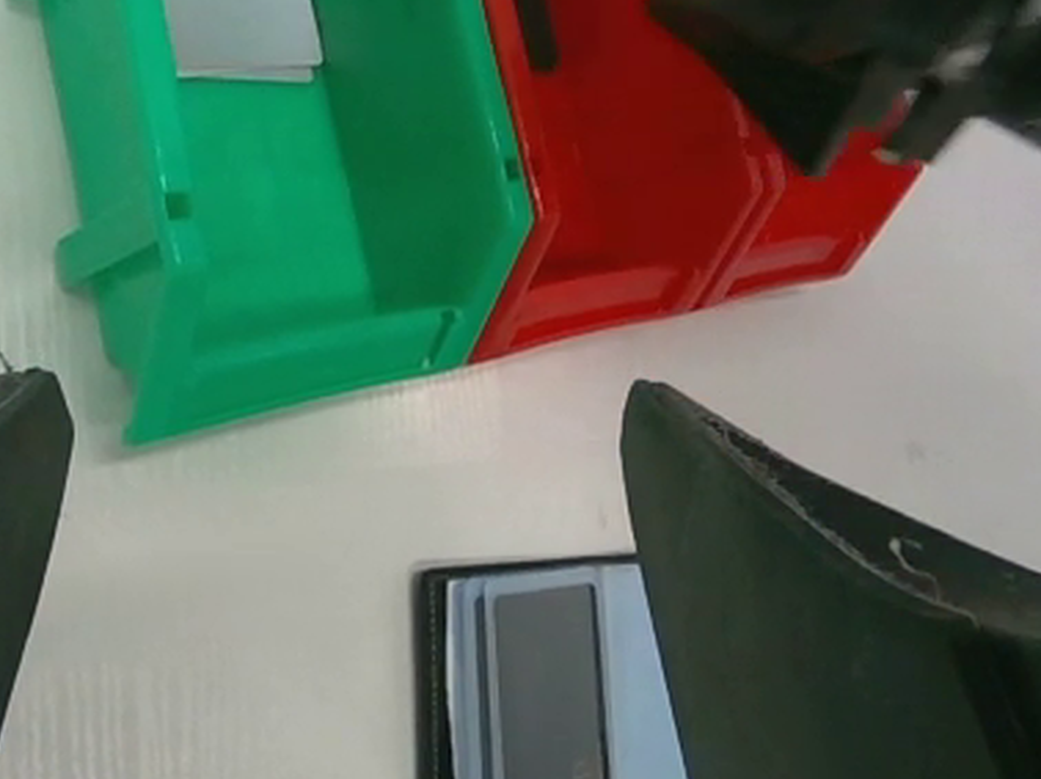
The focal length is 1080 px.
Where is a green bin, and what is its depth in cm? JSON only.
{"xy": [287, 243], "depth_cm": 35.9}
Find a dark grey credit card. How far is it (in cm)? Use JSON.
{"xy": [543, 642], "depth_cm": 38.0}
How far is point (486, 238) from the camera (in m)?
0.32
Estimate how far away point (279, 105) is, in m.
0.37
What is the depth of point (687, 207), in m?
0.40
